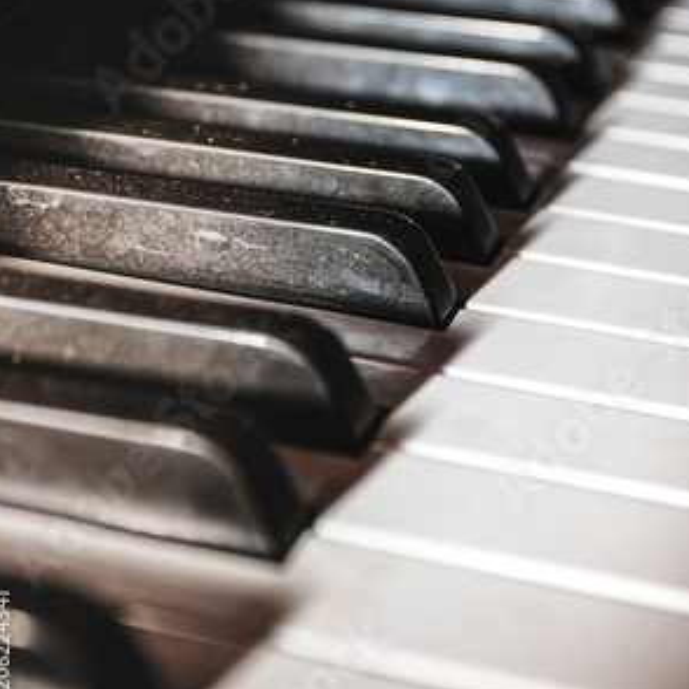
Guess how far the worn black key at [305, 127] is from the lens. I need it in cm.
Approximately 34.2 centimetres

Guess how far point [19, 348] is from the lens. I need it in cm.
Approximately 27.9 centimetres

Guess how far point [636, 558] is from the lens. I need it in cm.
Approximately 26.3 centimetres

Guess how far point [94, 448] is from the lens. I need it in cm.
Approximately 25.9 centimetres

